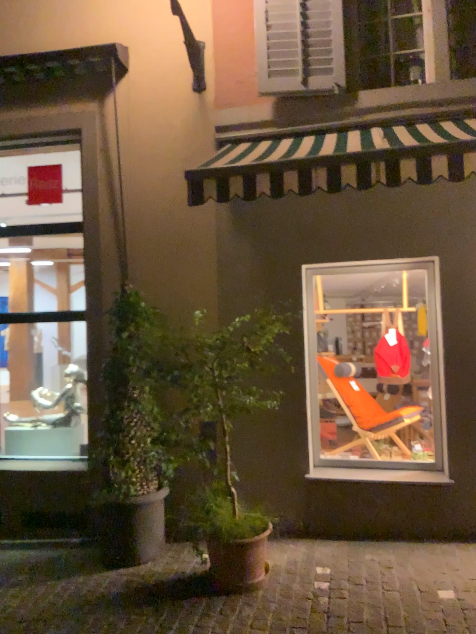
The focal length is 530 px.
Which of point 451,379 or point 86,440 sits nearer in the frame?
point 451,379

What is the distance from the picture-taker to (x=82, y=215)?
4895mm

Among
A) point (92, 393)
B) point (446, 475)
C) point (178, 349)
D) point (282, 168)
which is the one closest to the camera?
point (282, 168)

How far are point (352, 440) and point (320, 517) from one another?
77 centimetres

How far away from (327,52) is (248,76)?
27.5 inches

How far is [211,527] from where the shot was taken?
3.50 m

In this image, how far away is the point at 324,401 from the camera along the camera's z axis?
4.75m

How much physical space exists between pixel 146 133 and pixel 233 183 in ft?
6.10

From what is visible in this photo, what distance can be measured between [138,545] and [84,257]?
249cm

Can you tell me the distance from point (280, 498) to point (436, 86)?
12.0 feet

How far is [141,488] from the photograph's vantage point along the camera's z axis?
391 centimetres

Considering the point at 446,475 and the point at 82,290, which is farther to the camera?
the point at 82,290

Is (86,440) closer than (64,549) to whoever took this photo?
No

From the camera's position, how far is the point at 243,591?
11.3 feet

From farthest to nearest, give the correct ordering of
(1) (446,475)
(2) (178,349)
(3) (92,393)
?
(3) (92,393) > (1) (446,475) > (2) (178,349)

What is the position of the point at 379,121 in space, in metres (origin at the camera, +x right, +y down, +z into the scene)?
(1.11, -1.47, 4.16)

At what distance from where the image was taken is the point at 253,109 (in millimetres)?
4590

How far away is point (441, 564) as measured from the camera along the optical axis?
12.0 ft

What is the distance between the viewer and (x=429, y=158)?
121 inches

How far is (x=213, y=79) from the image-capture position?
4711mm

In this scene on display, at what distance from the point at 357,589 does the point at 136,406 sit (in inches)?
76.2

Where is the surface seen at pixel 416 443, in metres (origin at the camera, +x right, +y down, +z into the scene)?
(1.51, 1.12, 4.48)

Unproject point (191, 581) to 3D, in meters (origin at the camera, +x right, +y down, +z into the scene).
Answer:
(-0.31, 1.86, 3.64)
